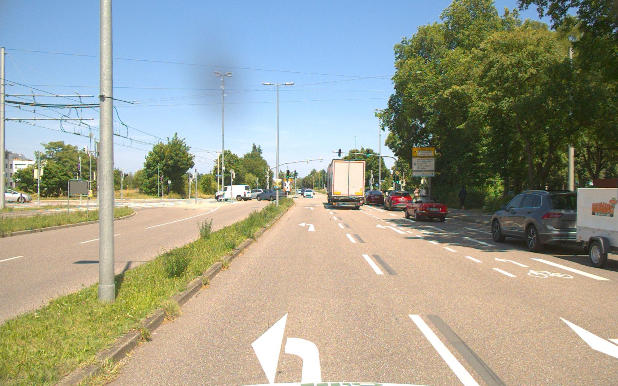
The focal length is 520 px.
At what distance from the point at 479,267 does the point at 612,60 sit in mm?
12143

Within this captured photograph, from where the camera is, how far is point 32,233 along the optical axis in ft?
62.4

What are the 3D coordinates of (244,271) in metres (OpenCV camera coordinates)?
(-1.31, 1.46, 9.76)

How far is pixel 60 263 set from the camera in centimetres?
1092

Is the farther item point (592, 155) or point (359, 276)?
point (592, 155)

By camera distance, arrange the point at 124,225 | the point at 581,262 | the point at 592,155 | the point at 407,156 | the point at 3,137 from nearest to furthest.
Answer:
the point at 581,262 → the point at 124,225 → the point at 3,137 → the point at 407,156 → the point at 592,155

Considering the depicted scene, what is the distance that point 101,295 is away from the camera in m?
6.36

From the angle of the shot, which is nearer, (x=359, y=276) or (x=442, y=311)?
(x=442, y=311)

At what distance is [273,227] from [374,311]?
14264 mm

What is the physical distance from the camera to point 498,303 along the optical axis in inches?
286

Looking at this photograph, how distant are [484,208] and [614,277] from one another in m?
27.2

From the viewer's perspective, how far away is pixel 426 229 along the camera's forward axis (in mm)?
21797

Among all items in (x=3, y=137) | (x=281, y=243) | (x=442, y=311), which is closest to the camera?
(x=442, y=311)

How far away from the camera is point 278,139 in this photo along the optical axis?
124 ft

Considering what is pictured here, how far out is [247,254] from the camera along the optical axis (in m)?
12.3

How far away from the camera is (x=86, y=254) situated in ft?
40.7

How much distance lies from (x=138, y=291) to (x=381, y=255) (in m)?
6.43

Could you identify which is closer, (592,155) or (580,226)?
(580,226)

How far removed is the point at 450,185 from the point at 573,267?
3861 centimetres

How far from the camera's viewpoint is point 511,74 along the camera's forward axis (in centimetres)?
2997

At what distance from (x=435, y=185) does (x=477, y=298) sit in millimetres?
45570

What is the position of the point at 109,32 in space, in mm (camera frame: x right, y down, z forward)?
(-2477, -1820, 6290)

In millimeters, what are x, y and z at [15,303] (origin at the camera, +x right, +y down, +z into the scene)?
(-3995, 1457, 6964)
